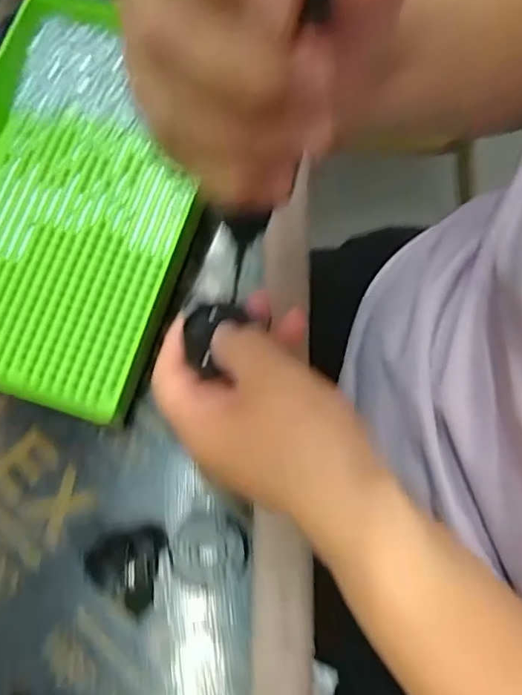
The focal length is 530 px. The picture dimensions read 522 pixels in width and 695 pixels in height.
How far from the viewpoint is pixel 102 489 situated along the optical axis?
0.930 ft

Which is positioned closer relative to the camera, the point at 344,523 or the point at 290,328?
the point at 344,523

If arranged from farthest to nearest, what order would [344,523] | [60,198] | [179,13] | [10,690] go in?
[60,198] > [10,690] > [344,523] > [179,13]

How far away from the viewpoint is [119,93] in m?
0.353

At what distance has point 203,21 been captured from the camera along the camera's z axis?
0.138 meters

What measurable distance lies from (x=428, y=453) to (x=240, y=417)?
0.126 meters

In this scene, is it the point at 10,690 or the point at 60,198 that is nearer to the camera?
the point at 10,690

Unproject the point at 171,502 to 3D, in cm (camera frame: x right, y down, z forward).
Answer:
(-5.0, 8.7, 28.0)

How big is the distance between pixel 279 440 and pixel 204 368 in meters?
0.068

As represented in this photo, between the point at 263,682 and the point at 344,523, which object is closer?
the point at 344,523

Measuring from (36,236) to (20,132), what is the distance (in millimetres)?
75

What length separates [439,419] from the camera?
0.966ft

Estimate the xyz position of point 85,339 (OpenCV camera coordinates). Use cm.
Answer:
(-10.2, -0.4, 29.9)

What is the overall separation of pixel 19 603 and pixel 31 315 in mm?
162

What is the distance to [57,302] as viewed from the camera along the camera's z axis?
0.995 feet

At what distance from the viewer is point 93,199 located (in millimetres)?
330

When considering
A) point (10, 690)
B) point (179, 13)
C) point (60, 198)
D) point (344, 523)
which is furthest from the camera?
point (60, 198)

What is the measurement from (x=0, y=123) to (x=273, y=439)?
0.907 ft

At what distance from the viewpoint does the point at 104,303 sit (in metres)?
0.307

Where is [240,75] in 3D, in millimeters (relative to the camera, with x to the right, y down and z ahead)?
(-6, -69, 147)

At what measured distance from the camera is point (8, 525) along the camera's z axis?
271 millimetres

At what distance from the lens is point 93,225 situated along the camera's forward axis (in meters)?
0.322

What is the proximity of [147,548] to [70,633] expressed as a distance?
0.061 metres
